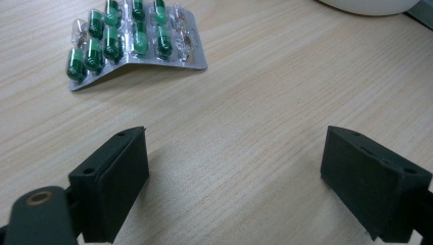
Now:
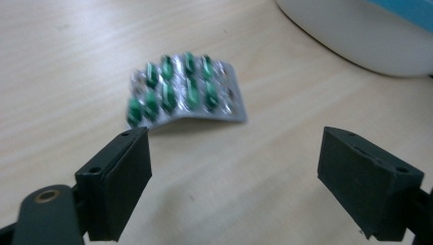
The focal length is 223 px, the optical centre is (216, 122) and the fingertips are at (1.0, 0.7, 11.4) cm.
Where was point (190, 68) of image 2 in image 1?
[138, 11]
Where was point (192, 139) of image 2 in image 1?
[144, 90]
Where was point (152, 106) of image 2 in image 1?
[96, 56]
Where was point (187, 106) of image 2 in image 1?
[135, 53]
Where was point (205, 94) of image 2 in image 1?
[158, 41]
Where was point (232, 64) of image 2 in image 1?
[191, 10]
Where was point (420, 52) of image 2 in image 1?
out of view
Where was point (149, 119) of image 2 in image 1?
[94, 72]
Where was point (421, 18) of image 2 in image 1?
out of view
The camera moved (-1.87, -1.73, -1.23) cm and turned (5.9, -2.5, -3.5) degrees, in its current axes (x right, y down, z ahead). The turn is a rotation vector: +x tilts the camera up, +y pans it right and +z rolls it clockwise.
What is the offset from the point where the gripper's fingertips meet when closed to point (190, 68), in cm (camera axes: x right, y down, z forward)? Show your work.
In image 1: (138, 11)
Lens distortion: small
Corrected for the turn = (138, 11) rotated by (-5.9, 2.5, 3.5) degrees = (158, 36)
Disparity in x = 158 − 190 = -32 px
Pixels from centre = 158 − 216 = -58 px
Depth = (focal length × move right − pixels from centre × move ahead) ÷ disparity = (223 × (-1.87) − (-58) × (-1.23)) ÷ (-32) = (-417.01 − 71.34) ÷ (-32) = -488.35 ÷ (-32) = 15.3 cm
Right of the camera = (x − centre x) × depth ÷ focal length = (190 − 216) × 15.3 ÷ 223 = -1.8 cm
Down from the camera = (y − centre y) × depth ÷ focal length = (68 − 122) × 15.3 ÷ 223 = -3.7 cm
Offset = (right, down, depth) − fingertips = (-1.8, -3.7, 15.3) − (1.0, 0.7, 11.4) = (-2.8, -4.4, 3.9) cm
If I closed now, would that point be between the fingertips? no
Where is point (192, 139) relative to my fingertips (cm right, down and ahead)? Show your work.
In image 1: (144, 90)
Lens distortion: small
Corrected for the turn = (144, 90) rotated by (-5.9, 2.5, 3.5) degrees = (157, 109)
Disparity in x = 157 − 192 = -35 px
Pixels from centre = 157 − 216 = -59 px
Depth = (focal length × move right − pixels from centre × move ahead) ÷ disparity = (223 × (-1.87) − (-59) × (-1.23)) ÷ (-35) = (-417.01 − 72.57) ÷ (-35) = -489.58 ÷ (-35) = 14.0 cm
Right of the camera = (x − centre x) × depth ÷ focal length = (192 − 216) × 14.0 ÷ 223 = -1.5 cm
Down from the camera = (y − centre y) × depth ÷ focal length = (139 − 122) × 14.0 ÷ 223 = 1.1 cm
Offset = (right, down, depth) − fingertips = (-1.5, 1.1, 14.0) − (1.0, 0.7, 11.4) = (-2.5, 0.4, 2.6) cm
If I closed now, would that point be between the fingertips? no
